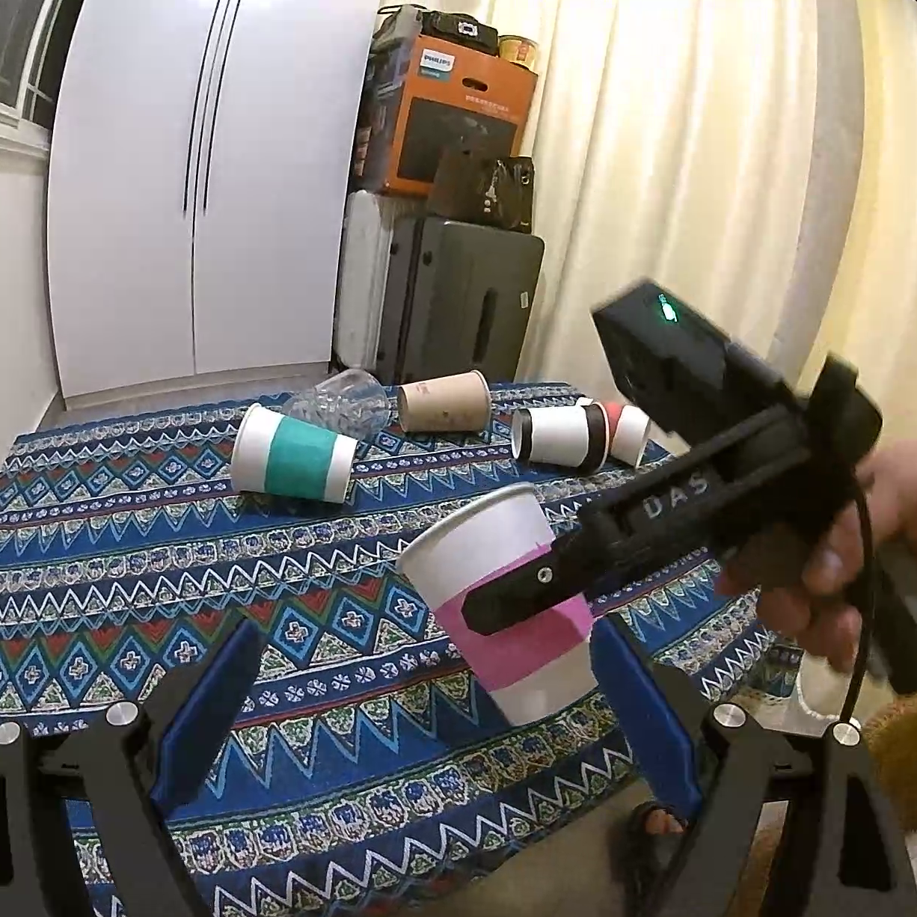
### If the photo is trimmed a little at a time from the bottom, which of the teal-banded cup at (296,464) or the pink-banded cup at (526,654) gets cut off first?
the pink-banded cup

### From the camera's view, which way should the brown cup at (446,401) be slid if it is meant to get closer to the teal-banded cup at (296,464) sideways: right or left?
left

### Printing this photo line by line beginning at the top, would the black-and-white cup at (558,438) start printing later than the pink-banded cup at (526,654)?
no

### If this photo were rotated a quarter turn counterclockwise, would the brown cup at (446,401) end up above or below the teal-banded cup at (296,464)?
above

